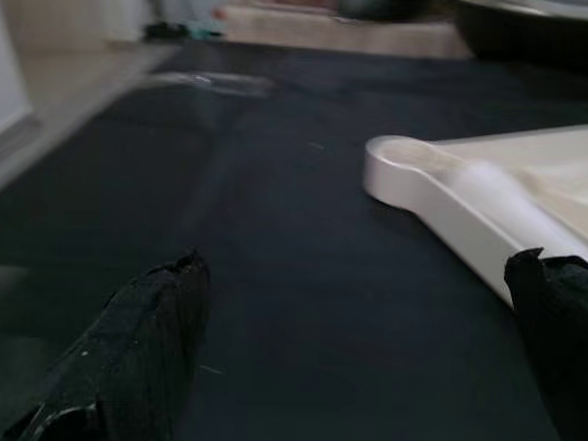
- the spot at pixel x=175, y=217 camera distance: 0.313 meters.
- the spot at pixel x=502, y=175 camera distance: 0.300 meters.
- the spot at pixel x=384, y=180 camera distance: 0.332 meters.
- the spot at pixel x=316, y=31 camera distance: 1.001 meters.
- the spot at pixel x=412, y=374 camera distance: 0.211 meters.
